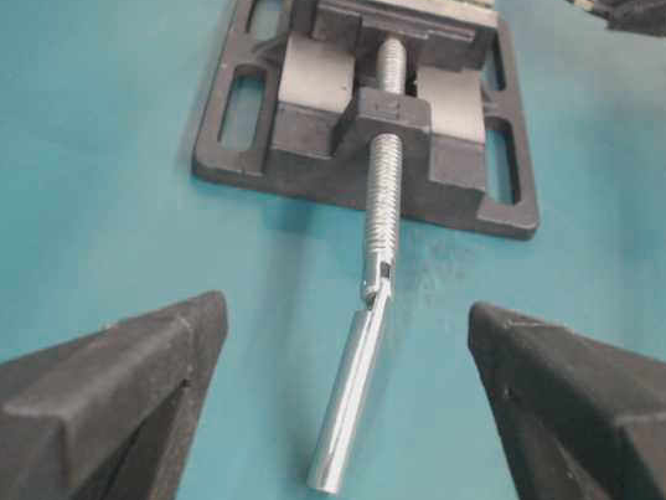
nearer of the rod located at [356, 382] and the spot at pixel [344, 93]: the rod located at [356, 382]
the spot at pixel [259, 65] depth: 411 mm
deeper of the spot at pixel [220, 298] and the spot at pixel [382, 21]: the spot at pixel [382, 21]
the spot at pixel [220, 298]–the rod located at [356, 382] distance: 116 mm
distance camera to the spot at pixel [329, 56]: 392 mm
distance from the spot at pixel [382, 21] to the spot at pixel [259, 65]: 68 mm
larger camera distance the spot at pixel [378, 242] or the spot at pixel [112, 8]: the spot at pixel [112, 8]
